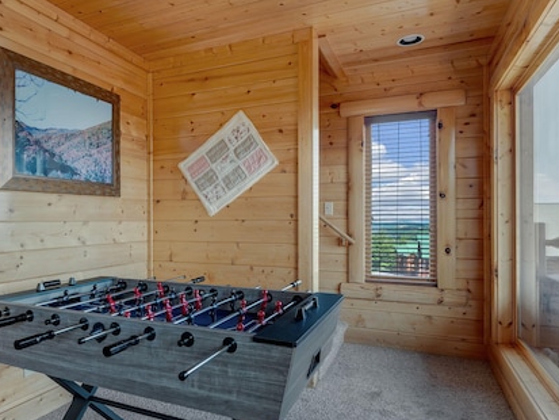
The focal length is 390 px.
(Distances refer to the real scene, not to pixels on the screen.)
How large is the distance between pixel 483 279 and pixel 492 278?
311mm

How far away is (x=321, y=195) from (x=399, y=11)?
5.73 feet

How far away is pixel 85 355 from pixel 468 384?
2699 mm

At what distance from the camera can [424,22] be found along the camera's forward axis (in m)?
2.90

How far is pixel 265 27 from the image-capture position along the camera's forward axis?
2.82m

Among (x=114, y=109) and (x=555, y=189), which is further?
(x=114, y=109)

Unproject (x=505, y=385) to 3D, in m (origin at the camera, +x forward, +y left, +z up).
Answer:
(2.75, -1.46, -1.15)

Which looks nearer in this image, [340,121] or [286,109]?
[286,109]

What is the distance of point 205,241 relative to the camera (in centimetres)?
304

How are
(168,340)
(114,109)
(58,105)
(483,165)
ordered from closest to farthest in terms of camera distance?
(168,340) → (58,105) → (114,109) → (483,165)

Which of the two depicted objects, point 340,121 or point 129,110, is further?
point 340,121

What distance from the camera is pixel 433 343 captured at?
3658 millimetres

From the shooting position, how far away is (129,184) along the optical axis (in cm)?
298

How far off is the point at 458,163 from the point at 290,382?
3.05 meters

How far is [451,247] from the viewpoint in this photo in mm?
3655

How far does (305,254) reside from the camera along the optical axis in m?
2.79

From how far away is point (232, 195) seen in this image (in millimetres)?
2975

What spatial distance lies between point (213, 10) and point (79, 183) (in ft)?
4.69

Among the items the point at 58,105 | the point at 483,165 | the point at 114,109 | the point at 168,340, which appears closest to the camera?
the point at 168,340

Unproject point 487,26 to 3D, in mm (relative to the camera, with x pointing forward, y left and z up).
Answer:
(2999, -1424, 1270)

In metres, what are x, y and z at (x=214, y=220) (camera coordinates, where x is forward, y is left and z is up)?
(3.02, 0.51, -0.08)

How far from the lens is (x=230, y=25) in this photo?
9.05ft

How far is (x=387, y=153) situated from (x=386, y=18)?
137 cm
